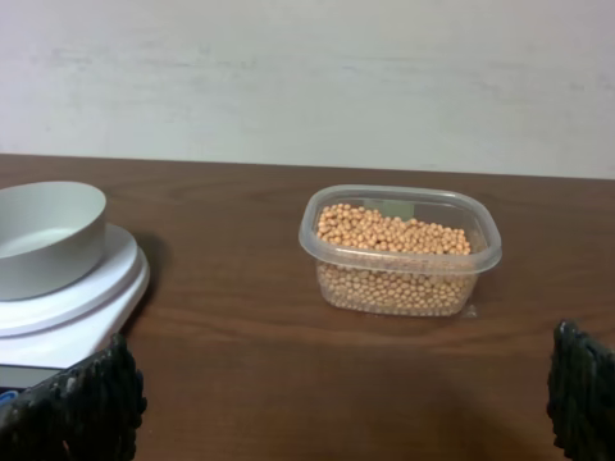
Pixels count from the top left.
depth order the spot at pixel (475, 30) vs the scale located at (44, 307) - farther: spot at pixel (475, 30)
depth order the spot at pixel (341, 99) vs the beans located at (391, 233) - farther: spot at pixel (341, 99)
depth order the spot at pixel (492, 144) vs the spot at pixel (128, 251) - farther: spot at pixel (492, 144)
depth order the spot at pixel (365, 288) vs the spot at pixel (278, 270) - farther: spot at pixel (278, 270)
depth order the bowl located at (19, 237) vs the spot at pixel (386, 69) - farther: spot at pixel (386, 69)
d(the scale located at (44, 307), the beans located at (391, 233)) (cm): 27.3
